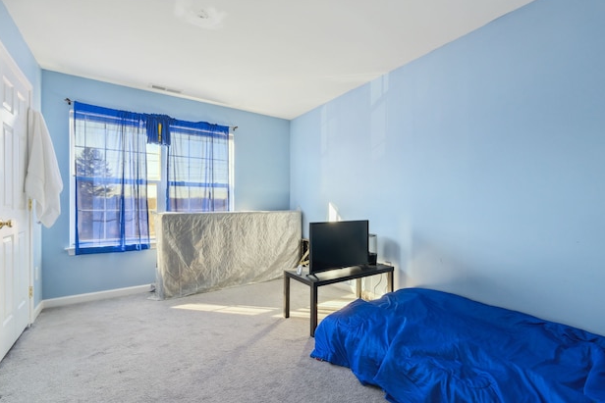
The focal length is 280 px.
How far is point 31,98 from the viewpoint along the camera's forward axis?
2.60 meters

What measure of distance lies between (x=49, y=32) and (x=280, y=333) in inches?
131

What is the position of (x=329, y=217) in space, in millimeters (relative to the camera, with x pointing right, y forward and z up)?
(392, 4034, -230)

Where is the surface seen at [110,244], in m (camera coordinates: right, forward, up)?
(-2.35, 3.40, -0.53)

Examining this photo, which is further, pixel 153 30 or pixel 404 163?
pixel 404 163

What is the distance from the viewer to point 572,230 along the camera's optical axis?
6.21ft

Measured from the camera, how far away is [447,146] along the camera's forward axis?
8.58ft

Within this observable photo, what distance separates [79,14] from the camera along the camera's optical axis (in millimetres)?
2204

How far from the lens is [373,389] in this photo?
5.72 feet

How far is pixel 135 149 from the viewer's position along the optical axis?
3.53 metres

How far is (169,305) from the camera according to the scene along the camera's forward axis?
316cm

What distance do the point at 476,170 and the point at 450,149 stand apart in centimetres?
31

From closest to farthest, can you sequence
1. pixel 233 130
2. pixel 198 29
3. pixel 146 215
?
pixel 198 29
pixel 146 215
pixel 233 130

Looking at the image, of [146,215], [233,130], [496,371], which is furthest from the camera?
[233,130]

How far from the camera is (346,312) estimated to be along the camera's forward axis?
2.19 m

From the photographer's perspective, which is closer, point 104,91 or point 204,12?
point 204,12

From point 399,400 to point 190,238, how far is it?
9.25 feet

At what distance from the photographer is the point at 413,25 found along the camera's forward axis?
232 cm

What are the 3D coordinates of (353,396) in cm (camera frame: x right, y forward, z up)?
(31, 168, -119)

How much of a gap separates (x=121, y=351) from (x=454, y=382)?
2.35 meters

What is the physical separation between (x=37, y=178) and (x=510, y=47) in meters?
4.08

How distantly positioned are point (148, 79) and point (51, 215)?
183 cm
